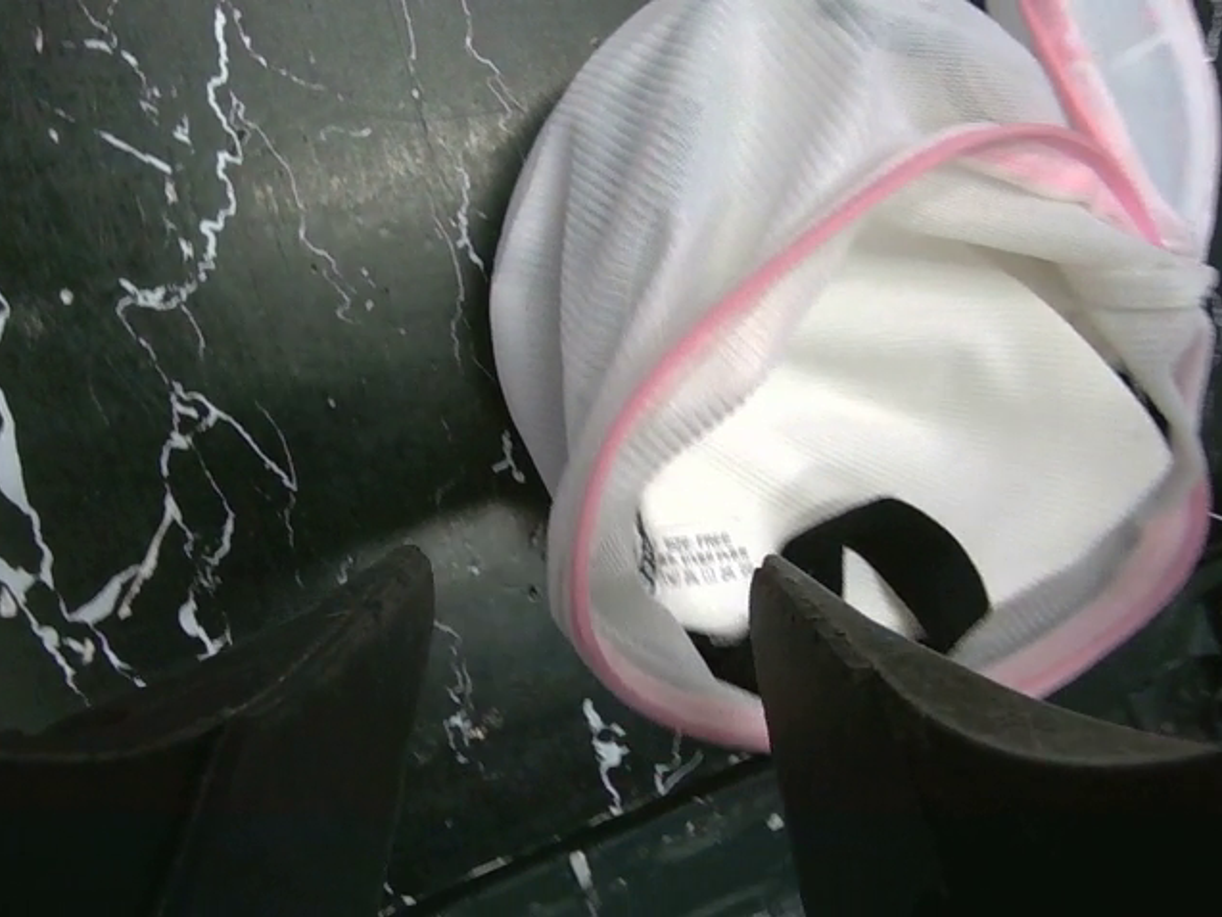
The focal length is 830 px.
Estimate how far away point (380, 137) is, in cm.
22.7
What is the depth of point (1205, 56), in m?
0.308
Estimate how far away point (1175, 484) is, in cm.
20.2
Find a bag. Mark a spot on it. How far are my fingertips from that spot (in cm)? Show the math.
Where the fingertips would meet: pixel (587, 567), depth ≈ 14.9 cm
Bag: pixel (900, 139), depth ≈ 16.7 cm
Ahead = object depth - fingertip depth = 16.7 - 14.9 = 1.8 cm
Right of the fingertips ≈ 6.3 cm
Down from the fingertips ≈ -8.4 cm
Distance = √(ahead² + right² + down²) = √(1.8² + 6.3² + (-8.4)²) = 10.7 cm
